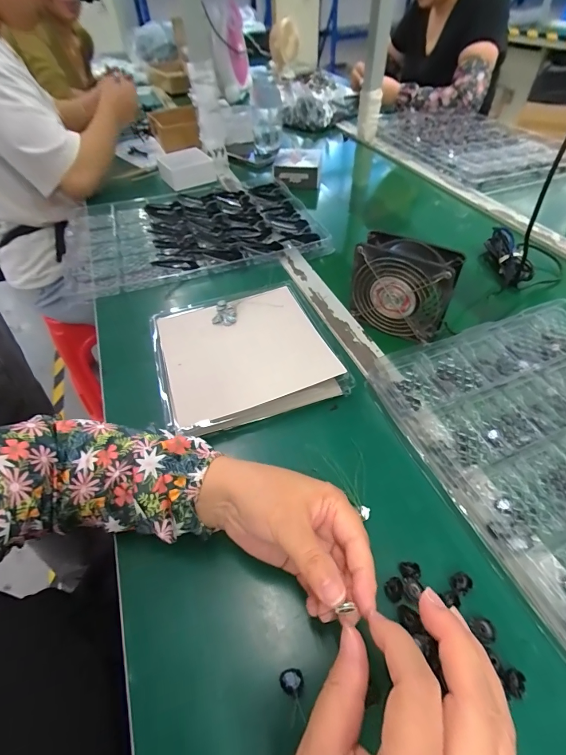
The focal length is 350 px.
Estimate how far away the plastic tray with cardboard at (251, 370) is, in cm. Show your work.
Edge pixels: (164, 409), (343, 365)
True size ≈ 23.0 cm
Size in the image = √((343 − 164)² + (409 − 365)²) = 184 px
Depth = focal length × true size ÷ size in the image = 350 × 23.0 ÷ 184 = 43.8 cm
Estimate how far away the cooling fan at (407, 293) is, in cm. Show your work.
Edge pixels: (352, 273), (450, 300)
True size ≈ 13.0 cm
Size in the image = √((450 − 352)² + (300 − 273)²) = 102 px
Depth = focal length × true size ÷ size in the image = 350 × 13.0 ÷ 102 = 44.6 cm
